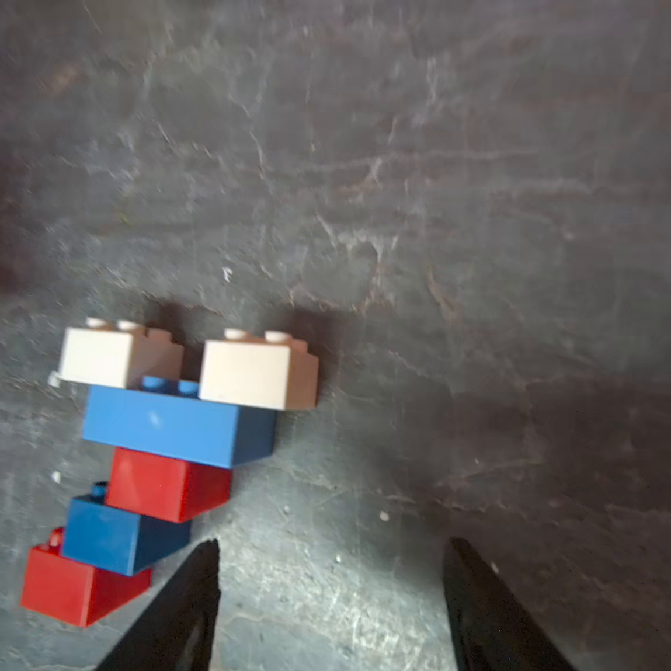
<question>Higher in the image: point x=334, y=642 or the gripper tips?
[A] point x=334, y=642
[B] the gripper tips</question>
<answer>B</answer>
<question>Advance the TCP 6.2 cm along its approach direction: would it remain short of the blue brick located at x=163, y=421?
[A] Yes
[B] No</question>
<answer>B</answer>
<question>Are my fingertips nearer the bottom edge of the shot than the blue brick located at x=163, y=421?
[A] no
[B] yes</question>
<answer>B</answer>
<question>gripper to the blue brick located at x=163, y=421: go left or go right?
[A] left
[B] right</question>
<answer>A</answer>
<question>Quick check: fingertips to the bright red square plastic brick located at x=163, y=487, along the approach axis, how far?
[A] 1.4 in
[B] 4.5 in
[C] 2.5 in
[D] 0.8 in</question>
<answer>A</answer>
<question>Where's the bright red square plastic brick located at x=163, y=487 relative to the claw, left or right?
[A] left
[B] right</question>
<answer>A</answer>
